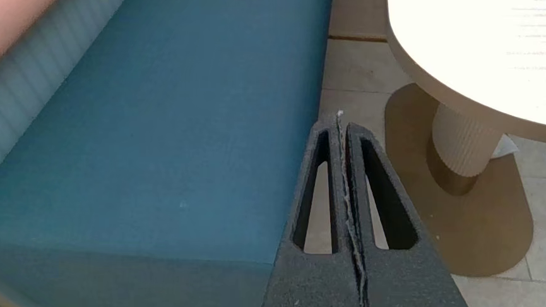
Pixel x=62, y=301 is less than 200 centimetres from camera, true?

yes

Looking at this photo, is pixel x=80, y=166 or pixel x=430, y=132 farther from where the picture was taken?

pixel x=430, y=132

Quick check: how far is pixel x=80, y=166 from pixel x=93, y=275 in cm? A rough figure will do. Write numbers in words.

seventeen centimetres

